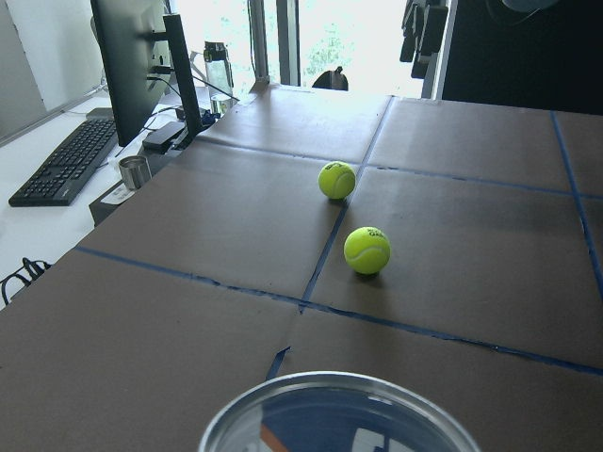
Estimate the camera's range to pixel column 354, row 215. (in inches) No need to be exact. 30
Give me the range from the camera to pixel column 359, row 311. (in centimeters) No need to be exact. 59
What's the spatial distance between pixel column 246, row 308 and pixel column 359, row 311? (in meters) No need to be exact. 0.15
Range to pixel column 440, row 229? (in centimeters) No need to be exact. 73
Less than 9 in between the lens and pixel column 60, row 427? no
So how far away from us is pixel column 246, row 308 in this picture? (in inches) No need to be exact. 24
